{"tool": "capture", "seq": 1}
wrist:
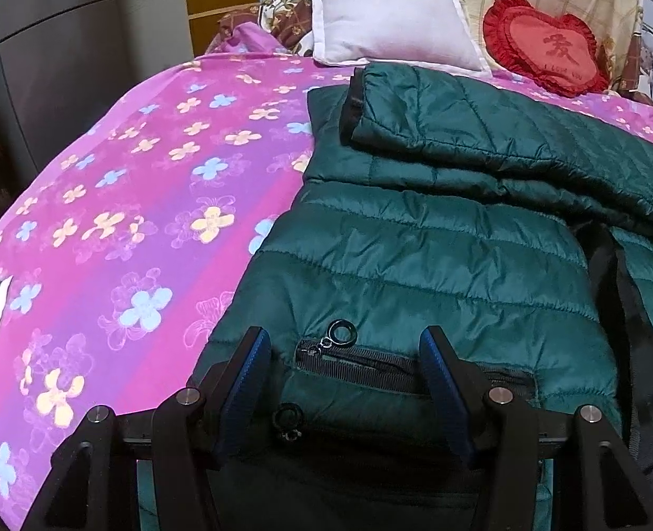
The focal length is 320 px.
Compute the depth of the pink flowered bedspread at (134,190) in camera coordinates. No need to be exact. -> approximately 0.29 m
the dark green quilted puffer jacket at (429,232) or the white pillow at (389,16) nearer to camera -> the dark green quilted puffer jacket
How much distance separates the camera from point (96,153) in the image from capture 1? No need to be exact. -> approximately 0.37 m
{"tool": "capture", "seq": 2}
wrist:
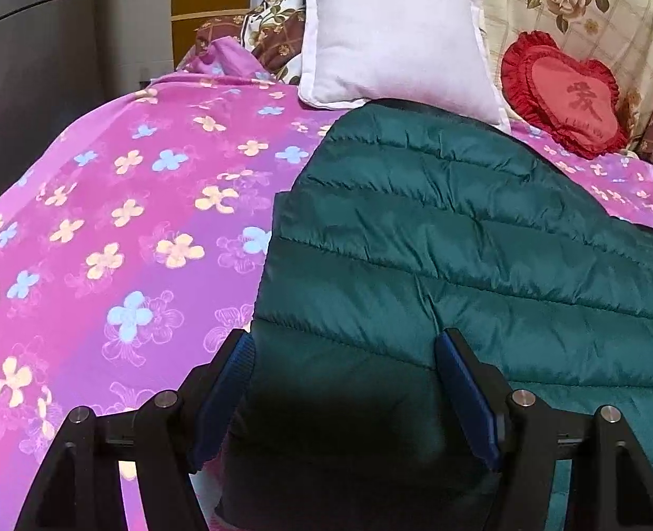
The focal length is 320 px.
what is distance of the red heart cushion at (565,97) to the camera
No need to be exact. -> approximately 0.57 m
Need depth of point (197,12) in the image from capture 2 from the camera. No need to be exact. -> approximately 0.78 m
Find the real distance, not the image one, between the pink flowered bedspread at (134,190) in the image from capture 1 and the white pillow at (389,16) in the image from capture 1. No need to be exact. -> approximately 0.61 m
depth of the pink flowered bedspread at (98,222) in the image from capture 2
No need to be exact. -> approximately 0.26 m
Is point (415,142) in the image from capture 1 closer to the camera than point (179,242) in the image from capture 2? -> yes
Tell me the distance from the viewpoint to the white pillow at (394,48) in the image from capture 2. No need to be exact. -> approximately 0.46 m
